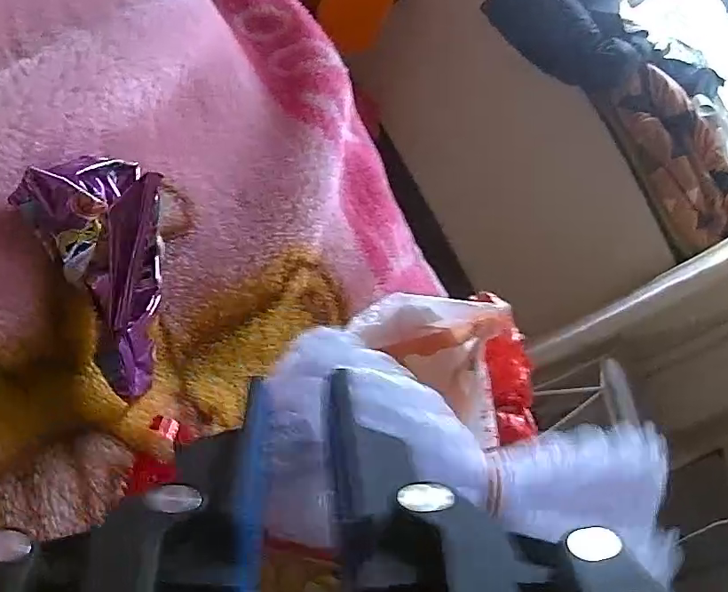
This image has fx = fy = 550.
Measured from the camera, the crinkled purple foil wrapper at (113, 260) is 12 cm away.
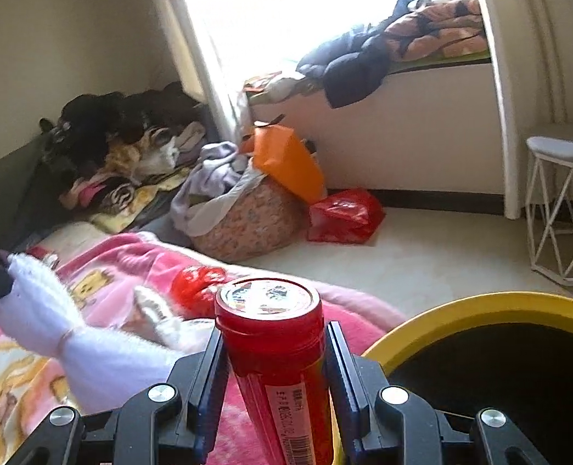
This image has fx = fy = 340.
Measured from the camera, the surface at (90, 227) is 139 cm away.
